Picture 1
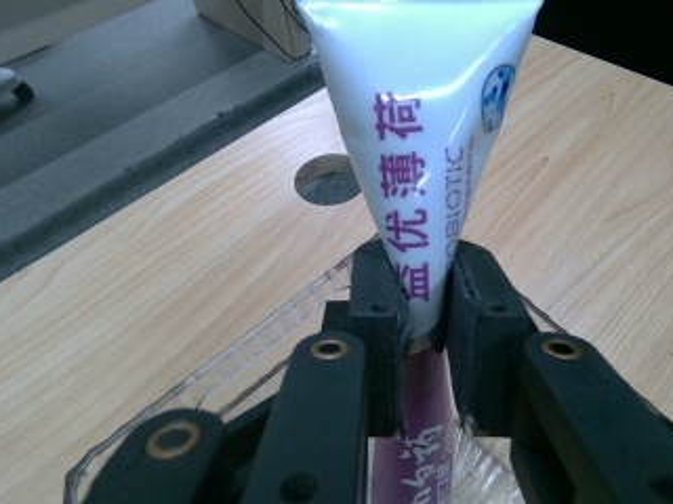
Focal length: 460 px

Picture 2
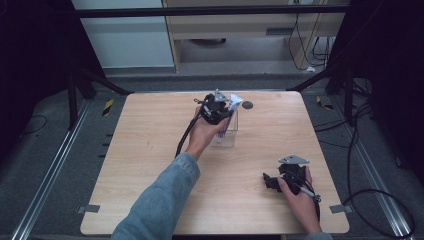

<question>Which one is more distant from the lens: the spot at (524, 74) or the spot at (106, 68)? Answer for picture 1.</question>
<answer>The spot at (106, 68).</answer>
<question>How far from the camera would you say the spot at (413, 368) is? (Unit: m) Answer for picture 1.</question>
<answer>0.09 m.</answer>
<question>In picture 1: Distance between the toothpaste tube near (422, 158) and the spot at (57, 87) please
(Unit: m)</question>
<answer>1.82 m.</answer>
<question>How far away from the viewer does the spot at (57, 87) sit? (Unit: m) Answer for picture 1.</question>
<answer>1.56 m.</answer>
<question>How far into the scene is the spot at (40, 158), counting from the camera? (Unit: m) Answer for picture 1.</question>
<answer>1.34 m.</answer>
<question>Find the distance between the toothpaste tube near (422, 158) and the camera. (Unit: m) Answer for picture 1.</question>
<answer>0.08 m.</answer>
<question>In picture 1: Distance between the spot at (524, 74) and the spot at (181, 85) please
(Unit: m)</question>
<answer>1.36 m.</answer>
